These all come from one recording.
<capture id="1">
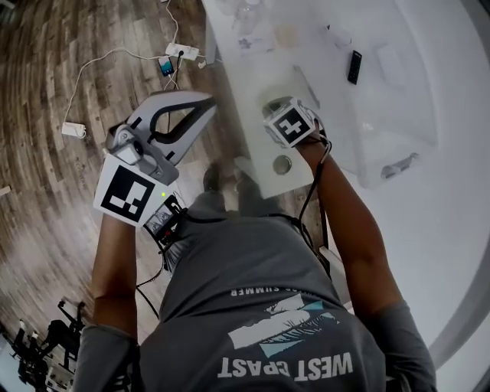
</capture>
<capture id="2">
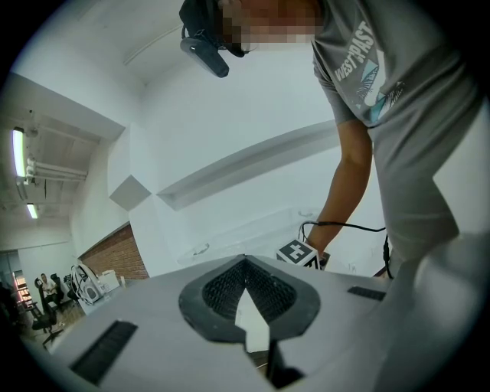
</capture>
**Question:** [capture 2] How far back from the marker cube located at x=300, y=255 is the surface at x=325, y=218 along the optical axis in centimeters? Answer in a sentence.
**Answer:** Subtracting the depth of the marker cube located at x=300, y=255 from that of the surface at x=325, y=218 gives 5.9 centimeters.

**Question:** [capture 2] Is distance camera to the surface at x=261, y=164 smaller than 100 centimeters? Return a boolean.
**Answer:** True

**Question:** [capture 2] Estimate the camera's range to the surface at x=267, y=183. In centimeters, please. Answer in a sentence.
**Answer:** The surface at x=267, y=183 appears at a camera distance of 78.3 centimeters.

